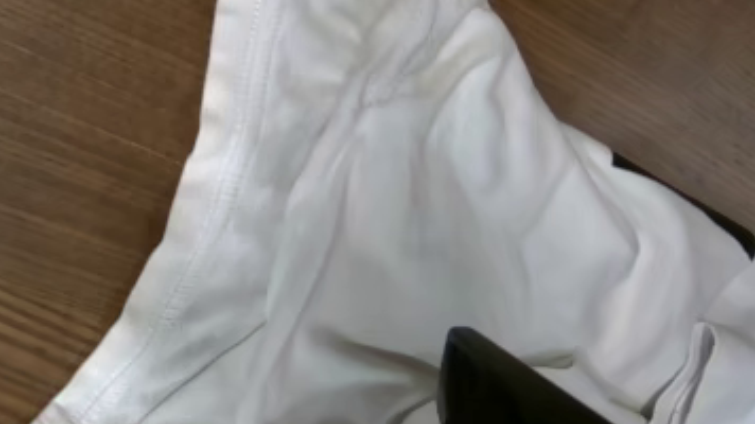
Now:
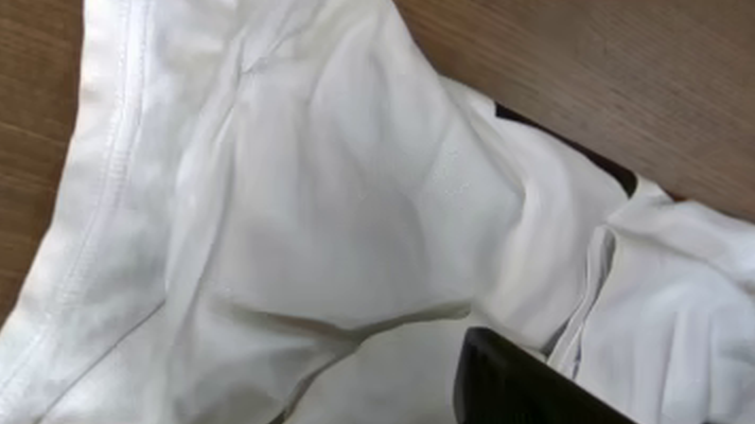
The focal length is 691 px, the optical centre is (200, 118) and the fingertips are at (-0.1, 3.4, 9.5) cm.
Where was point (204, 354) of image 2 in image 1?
[298, 380]
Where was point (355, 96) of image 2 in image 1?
[471, 136]
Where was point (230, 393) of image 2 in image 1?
[320, 421]
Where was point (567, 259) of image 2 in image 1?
[677, 318]
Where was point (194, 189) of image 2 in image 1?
[303, 217]
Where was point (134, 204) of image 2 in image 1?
[243, 227]
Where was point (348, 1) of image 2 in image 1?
[473, 41]
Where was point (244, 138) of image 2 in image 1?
[358, 170]
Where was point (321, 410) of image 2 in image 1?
out of view
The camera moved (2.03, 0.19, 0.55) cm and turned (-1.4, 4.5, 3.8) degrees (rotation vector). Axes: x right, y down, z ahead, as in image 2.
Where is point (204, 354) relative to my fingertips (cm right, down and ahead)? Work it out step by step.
In image 1: (298, 380)
Lens distortion: small
Corrected for the turn = (298, 380) rotated by (1.4, -4.5, -3.8) degrees = (259, 354)
Shift in x = 259 - 204 = 55 px
Pixels from centre = 259 - 200 = 59 px
Depth = (focal length · move right - pixels from centre · move ahead) / shift = (691 · 2.03 - 59 · 0.55) / 55 = (1402.73 - 32.45) / 55 = 1370.28 / 55 = 24.9 cm
Right of the camera = (x - centre x) · depth / focal length = (204 - 200) · 24.9 / 691 = 0.1 cm
Down from the camera = (y - centre y) · depth / focal length = (354 - 118) · 24.9 / 691 = 8.5 cm
Offset = (right, down, depth) - fingertips = (0.1, 8.5, 24.9) - (-0.1, 3.4, 9.5) = (0.2, 5.1, 15.4) cm
Is that point where the fingertips would close? no
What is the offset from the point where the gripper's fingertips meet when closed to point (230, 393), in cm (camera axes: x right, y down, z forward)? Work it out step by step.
In image 1: (320, 421)
Lens distortion: small
Corrected for the turn = (320, 421) rotated by (1.4, -4.5, -3.8) degrees = (283, 391)
Shift in x = 283 - 230 = 53 px
Pixels from centre = 283 - 200 = 83 px
Depth = (focal length · move right - pixels from centre · move ahead) / shift = (691 · 2.03 - 83 · 0.55) / 53 = (1402.73 - 45.65) / 53 = 1357.08 / 53 = 25.6 cm
Right of the camera = (x - centre x) · depth / focal length = (230 - 200) · 25.6 / 691 = 1.1 cm
Down from the camera = (y - centre y) · depth / focal length = (393 - 118) · 25.6 / 691 = 10.2 cm
Offset = (right, down, depth) - fingertips = (1.1, 10.2, 25.6) - (-0.1, 3.4, 9.5) = (1.2, 6.8, 16.1) cm
Is that point where the fingertips would close? no
